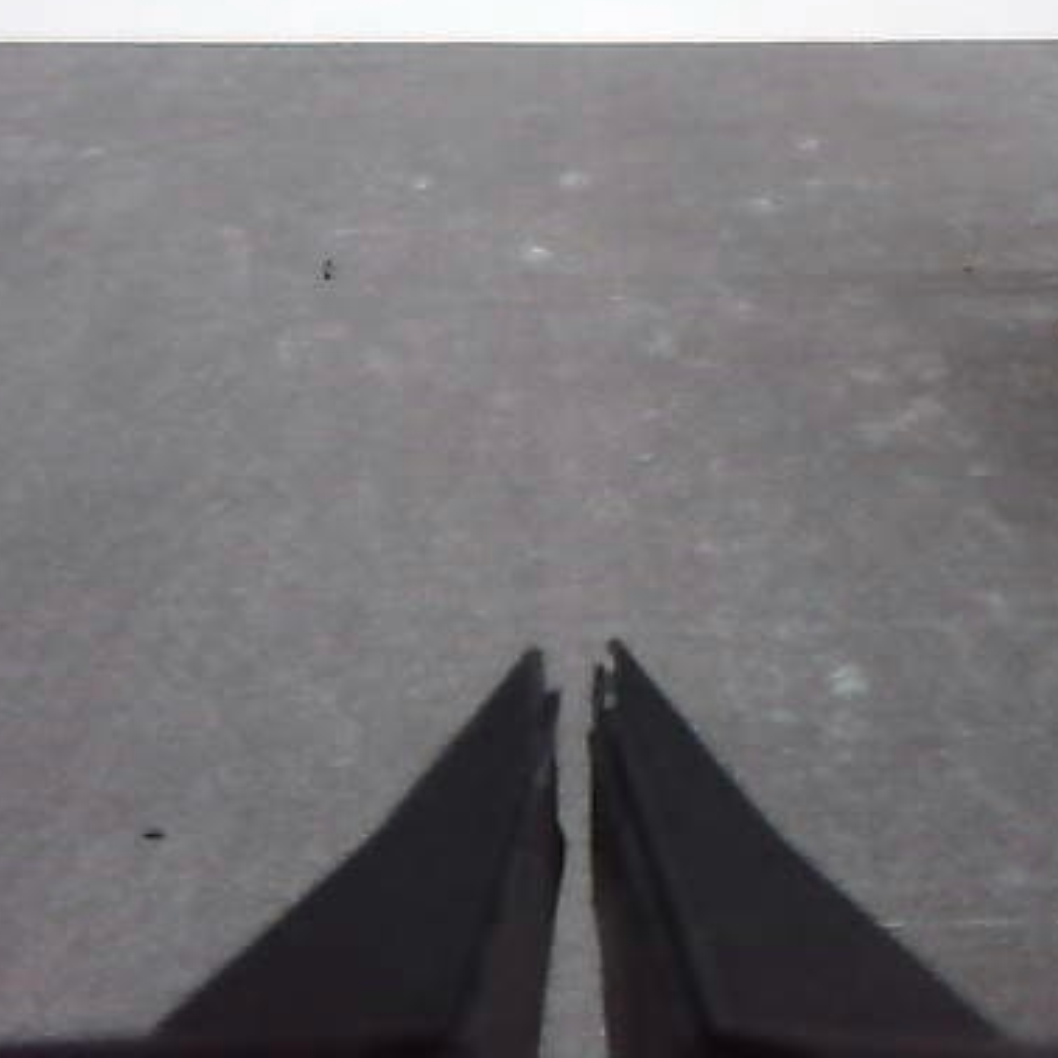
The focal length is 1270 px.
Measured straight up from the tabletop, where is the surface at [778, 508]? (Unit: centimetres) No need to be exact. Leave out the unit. 0
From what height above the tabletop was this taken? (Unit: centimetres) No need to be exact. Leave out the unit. 21
